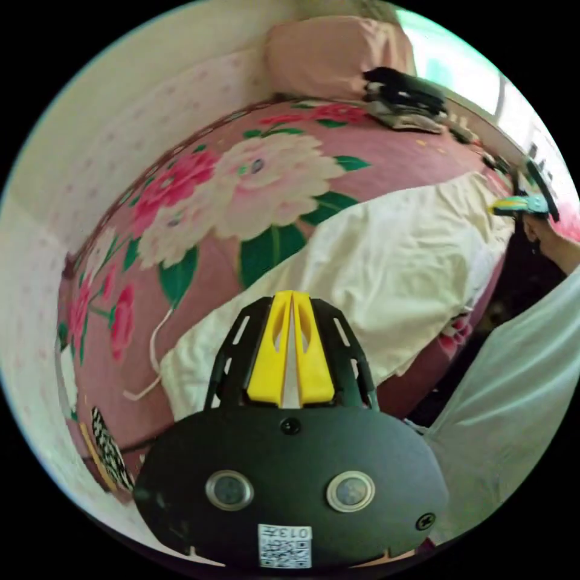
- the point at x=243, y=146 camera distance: 56.9 centimetres.
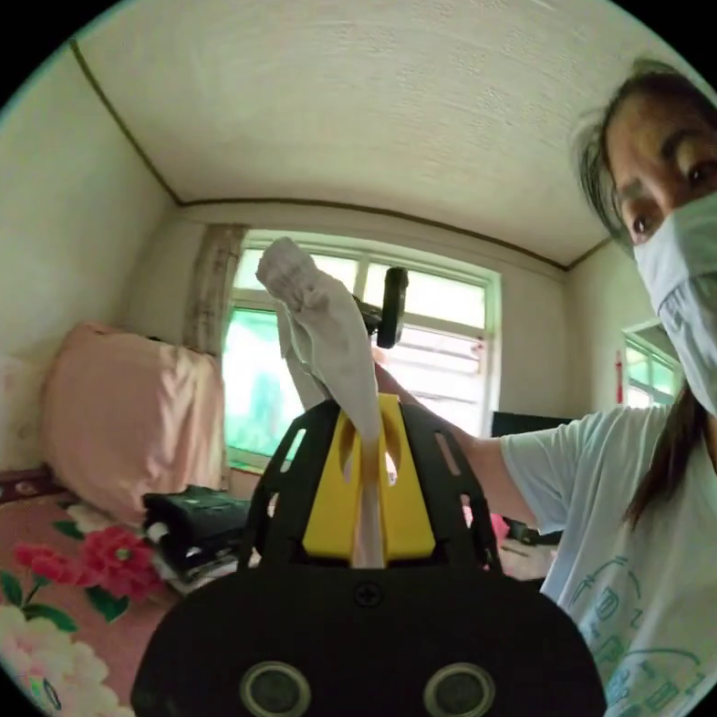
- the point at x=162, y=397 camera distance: 115.6 centimetres.
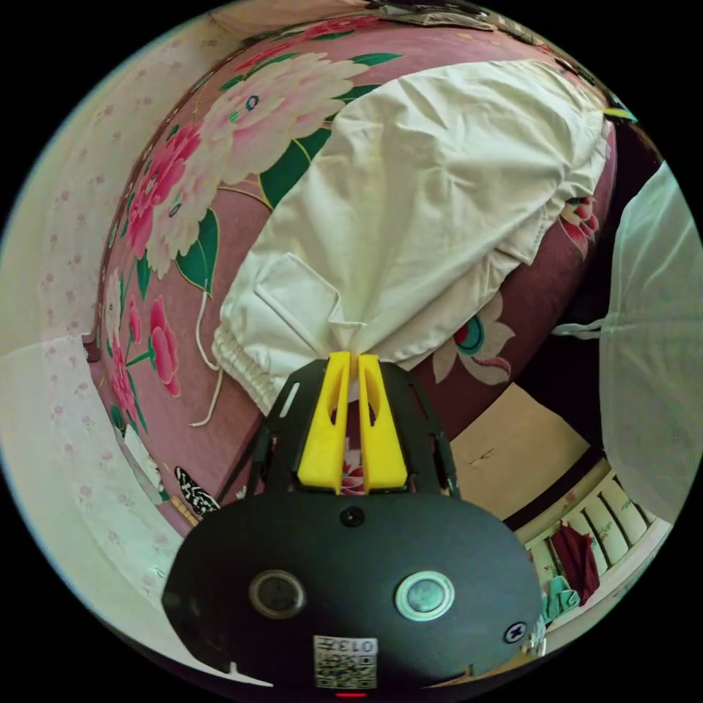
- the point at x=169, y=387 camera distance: 41.9 centimetres.
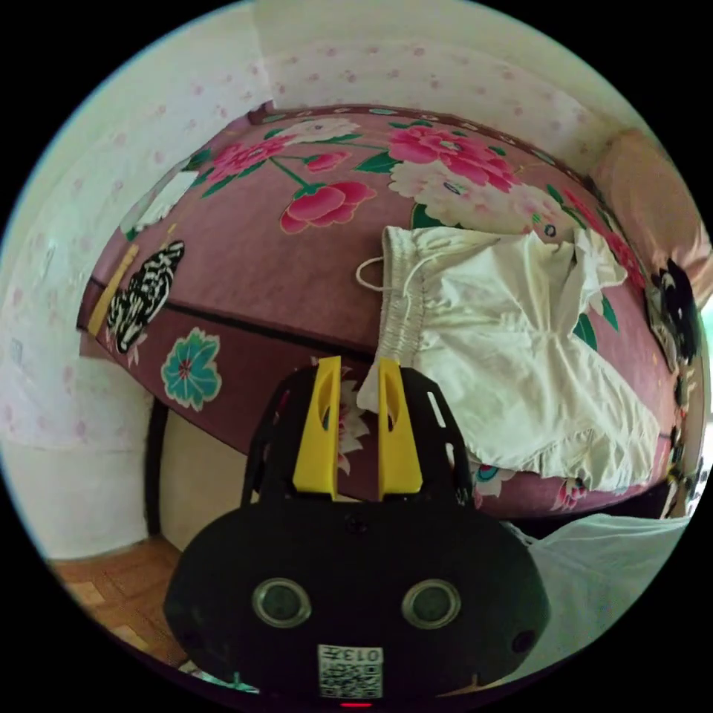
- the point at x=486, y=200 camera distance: 42.9 centimetres.
